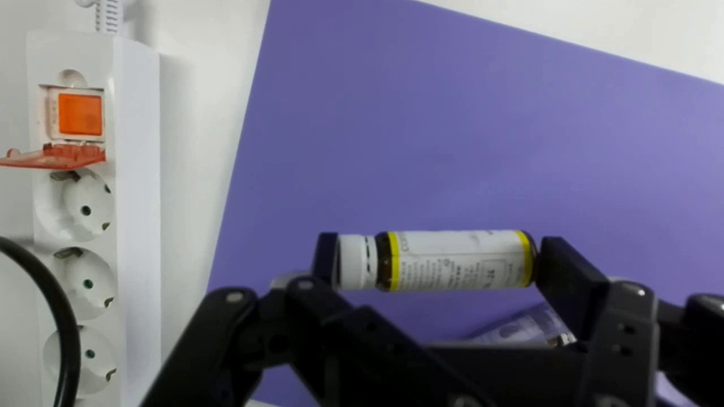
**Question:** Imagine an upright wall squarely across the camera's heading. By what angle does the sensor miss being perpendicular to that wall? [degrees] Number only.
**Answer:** 7

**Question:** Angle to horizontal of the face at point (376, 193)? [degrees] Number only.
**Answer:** 0

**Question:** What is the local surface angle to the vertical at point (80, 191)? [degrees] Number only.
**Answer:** 88

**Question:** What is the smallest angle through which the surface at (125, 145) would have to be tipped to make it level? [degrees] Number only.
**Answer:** 86

